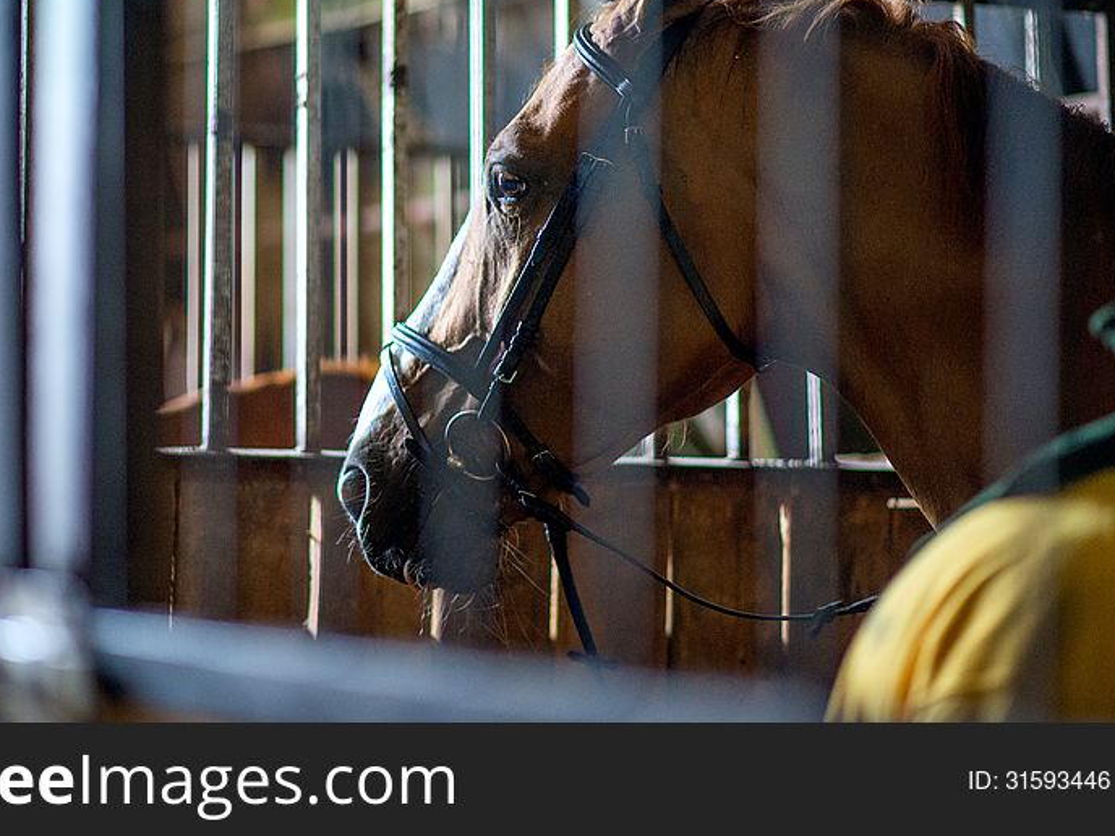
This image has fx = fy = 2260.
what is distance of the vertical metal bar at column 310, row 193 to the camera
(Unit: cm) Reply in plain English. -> The range from the camera to the vertical metal bar at column 310, row 193 is 293.2 cm.
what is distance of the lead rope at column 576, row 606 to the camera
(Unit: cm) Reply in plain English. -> The range from the camera to the lead rope at column 576, row 606 is 237.4 cm.
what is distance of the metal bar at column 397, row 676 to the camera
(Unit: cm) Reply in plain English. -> The range from the camera to the metal bar at column 397, row 676 is 150.6 cm.
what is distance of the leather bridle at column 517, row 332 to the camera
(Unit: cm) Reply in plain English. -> The range from the camera to the leather bridle at column 517, row 332 is 232.0 cm.
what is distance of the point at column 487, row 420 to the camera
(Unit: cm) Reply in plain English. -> The range from the camera to the point at column 487, row 420 is 235.1 cm.
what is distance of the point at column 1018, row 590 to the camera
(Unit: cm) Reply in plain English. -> The range from the camera to the point at column 1018, row 590 is 149.1 cm.
